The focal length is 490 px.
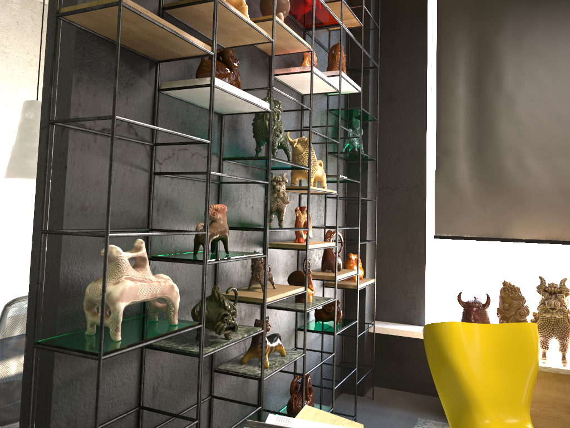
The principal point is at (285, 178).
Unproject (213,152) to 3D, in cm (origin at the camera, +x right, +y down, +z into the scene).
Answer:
(-34, -12, 236)

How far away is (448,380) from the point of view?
107 inches

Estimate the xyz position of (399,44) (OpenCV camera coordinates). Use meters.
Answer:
(1.03, -1.20, 4.45)

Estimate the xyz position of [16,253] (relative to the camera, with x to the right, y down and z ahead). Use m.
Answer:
(-0.81, 0.23, 1.49)

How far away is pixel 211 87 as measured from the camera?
6.09ft

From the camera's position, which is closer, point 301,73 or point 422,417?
point 301,73

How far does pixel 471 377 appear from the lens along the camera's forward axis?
2.68 m

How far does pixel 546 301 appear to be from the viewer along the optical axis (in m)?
3.22

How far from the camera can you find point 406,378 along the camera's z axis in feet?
13.7

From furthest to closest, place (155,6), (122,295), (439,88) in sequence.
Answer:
(439,88), (155,6), (122,295)

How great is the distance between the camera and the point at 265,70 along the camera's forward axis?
286 centimetres

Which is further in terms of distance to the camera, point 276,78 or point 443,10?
point 443,10

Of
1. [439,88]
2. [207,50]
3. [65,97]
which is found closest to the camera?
[65,97]

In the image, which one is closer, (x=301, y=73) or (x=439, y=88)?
(x=301, y=73)

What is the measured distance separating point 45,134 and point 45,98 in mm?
115

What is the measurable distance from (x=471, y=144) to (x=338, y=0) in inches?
68.0

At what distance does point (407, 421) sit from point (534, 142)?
7.70 ft

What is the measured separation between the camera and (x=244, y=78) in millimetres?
2627

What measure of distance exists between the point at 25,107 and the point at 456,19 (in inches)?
148

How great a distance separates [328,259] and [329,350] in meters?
0.91

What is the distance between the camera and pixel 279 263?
302 cm

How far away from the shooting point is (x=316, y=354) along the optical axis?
3568 mm

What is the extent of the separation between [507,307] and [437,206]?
1.10 meters
